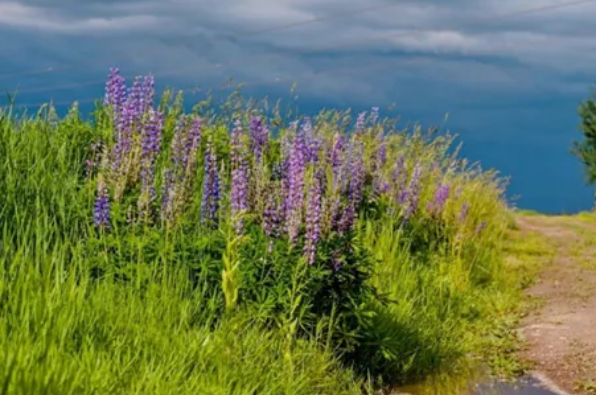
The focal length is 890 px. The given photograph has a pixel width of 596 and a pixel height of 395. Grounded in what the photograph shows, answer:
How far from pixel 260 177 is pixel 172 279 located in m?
0.94

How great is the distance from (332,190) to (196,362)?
1.82m

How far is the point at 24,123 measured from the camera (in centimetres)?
793

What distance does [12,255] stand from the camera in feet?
18.5

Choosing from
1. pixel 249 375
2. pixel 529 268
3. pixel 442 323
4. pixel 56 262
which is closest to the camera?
pixel 249 375

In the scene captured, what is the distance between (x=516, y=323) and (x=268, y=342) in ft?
14.4

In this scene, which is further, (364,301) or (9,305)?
(364,301)

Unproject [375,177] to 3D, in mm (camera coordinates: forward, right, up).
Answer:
(8802, 771, 196)

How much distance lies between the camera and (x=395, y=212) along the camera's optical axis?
9472mm

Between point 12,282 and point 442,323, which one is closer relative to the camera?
point 12,282

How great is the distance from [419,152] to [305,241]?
7.26 meters

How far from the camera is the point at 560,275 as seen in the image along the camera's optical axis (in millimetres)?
12330

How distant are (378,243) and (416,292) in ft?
1.92

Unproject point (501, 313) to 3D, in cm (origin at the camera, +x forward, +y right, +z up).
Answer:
(929, 213, -122)

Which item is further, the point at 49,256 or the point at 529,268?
the point at 529,268

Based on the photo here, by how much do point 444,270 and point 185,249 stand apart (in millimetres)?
4323

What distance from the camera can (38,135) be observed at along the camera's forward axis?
7.62 m

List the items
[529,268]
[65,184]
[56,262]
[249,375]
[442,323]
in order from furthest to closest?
[529,268] → [442,323] → [65,184] → [56,262] → [249,375]

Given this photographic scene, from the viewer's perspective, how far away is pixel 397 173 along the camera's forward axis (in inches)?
384

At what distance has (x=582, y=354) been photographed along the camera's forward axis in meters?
7.48

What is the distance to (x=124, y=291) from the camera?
213 inches

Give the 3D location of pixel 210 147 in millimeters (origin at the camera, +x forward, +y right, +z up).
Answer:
(6464, -623, 361)

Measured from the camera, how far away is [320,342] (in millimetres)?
5763
